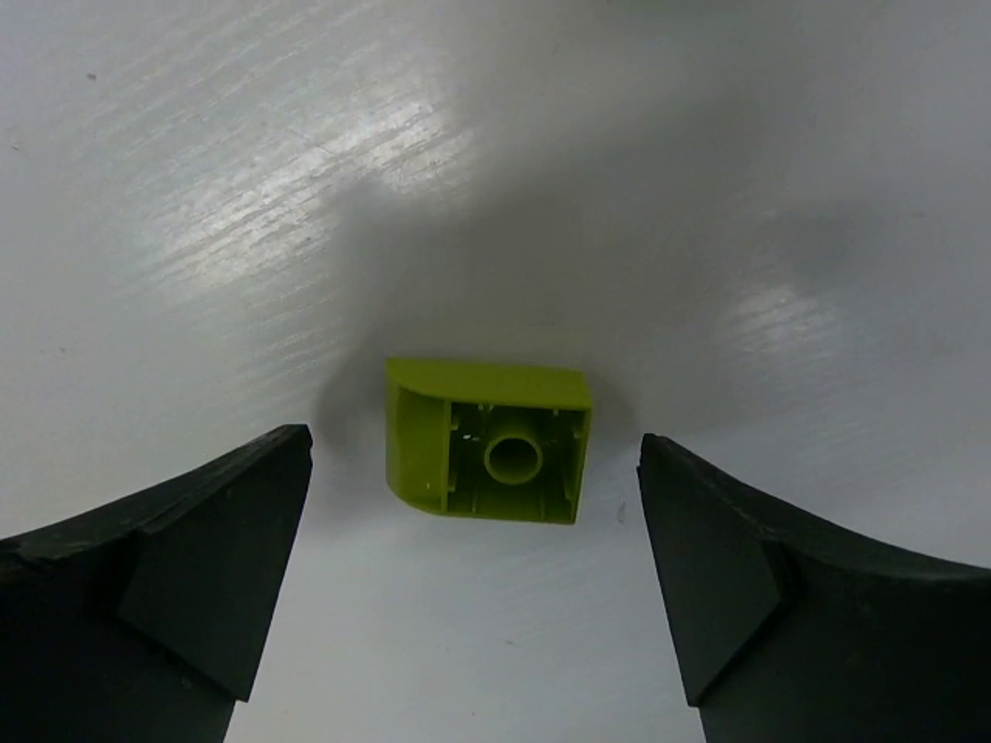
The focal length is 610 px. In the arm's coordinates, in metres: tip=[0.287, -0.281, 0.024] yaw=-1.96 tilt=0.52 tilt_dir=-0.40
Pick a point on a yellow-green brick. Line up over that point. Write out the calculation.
Yellow-green brick: pixel (488, 441)
Where the gripper would land: (470, 445)
Gap right in the image: about 0.005 m
Gap up in the image: about 0.007 m
Image right, in the arm's axes = (cos(yaw), sin(yaw)) = (cos(-1.96), sin(-1.96)) = (-0.379, -0.925)
Image up, in the arm's axes = (-sin(yaw), cos(yaw)) = (0.925, -0.379)
Move = gap right * image right + gap up * image up = 0.005 * (-0.379, -0.925) + 0.007 * (0.925, -0.379) = (0.005, -0.007) m
Goal = tip + move = (0.287, -0.281) + (0.005, -0.007) = (0.292, -0.288) m
Distance to move = sqrt(0.005^2 + (-0.007)^2) = 0.009 m
Lined up before moving (within 0.02 m)? 0.009 < 0.02, so yes
